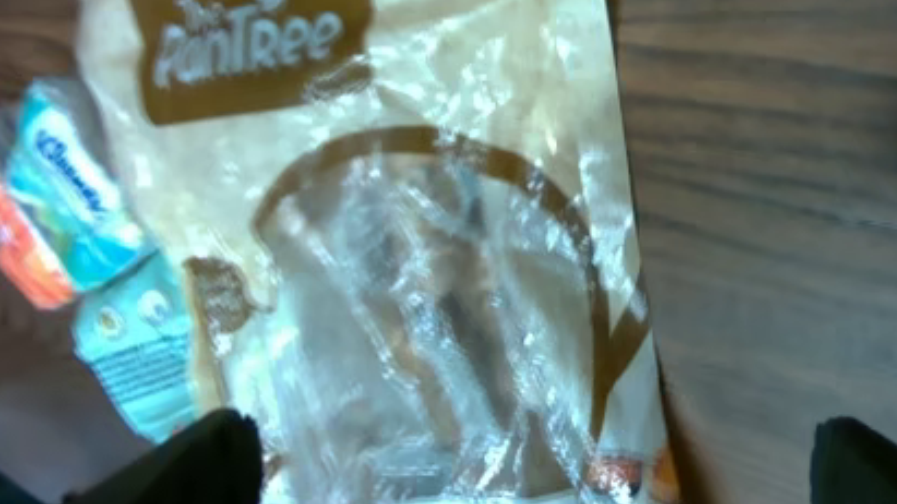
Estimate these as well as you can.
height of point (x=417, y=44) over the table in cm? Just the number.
1.9

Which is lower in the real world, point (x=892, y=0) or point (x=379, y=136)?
point (x=892, y=0)

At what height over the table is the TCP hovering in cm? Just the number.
6.1

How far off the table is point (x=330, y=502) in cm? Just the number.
4.1

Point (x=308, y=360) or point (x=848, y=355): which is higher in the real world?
point (x=308, y=360)

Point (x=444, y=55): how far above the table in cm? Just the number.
1.7

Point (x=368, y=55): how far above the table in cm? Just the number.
2.2

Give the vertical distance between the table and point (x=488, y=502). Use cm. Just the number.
3.0

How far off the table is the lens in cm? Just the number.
11.6

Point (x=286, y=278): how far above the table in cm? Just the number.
3.2

